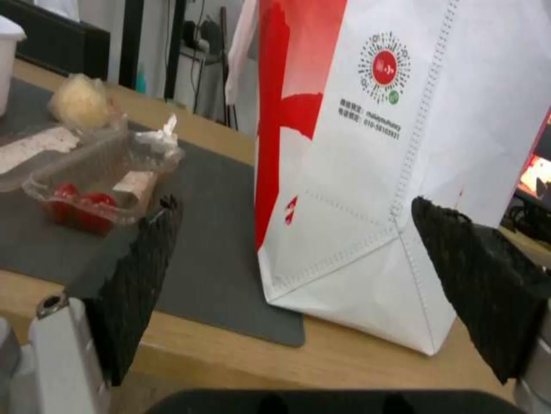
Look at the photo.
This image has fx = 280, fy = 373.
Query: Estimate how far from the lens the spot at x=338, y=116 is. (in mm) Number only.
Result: 249
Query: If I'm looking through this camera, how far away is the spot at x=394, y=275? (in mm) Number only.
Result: 284
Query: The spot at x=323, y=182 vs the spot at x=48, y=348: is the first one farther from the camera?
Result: yes
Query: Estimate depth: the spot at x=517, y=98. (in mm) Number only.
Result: 239
